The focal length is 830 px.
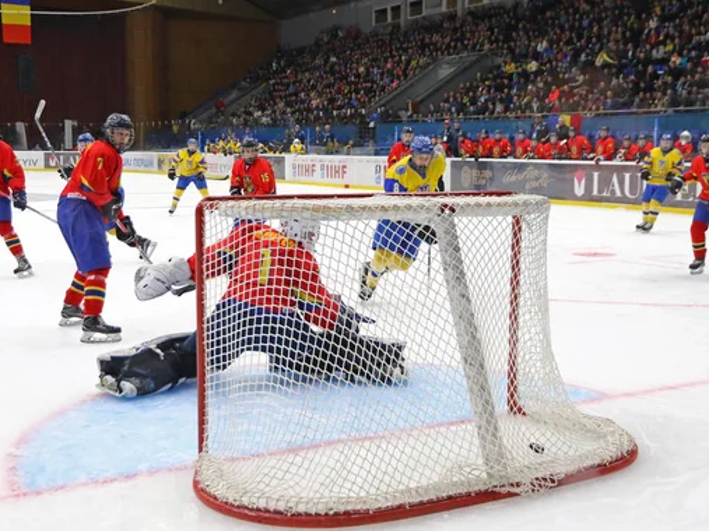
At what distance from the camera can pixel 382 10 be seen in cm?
2687

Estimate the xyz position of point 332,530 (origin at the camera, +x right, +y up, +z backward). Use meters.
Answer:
(-0.06, -0.67, -2.11)

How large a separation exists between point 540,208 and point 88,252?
245 centimetres

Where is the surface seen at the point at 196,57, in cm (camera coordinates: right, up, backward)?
(-559, 734, -2927)

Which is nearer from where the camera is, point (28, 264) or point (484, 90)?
point (28, 264)

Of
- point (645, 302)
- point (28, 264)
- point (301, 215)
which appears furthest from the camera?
point (28, 264)

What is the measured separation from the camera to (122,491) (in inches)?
90.1

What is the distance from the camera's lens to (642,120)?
12.1 meters

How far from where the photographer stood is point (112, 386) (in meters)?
3.12

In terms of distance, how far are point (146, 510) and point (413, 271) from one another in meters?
1.11

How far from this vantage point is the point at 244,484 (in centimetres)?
226

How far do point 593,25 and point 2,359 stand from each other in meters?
16.6

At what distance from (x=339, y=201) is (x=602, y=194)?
10097 mm

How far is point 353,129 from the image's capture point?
664 inches

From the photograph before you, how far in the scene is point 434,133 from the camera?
1559cm

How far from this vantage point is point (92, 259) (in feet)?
13.5

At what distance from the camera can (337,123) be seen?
17.6 m

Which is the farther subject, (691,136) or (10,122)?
(10,122)

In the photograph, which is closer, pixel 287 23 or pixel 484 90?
pixel 484 90

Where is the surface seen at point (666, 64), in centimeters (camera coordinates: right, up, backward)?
(561, 361, -1485)

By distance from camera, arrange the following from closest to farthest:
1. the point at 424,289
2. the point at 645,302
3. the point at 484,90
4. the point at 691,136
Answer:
1. the point at 424,289
2. the point at 645,302
3. the point at 691,136
4. the point at 484,90

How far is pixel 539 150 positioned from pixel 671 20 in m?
5.44

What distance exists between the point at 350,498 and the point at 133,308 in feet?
10.5
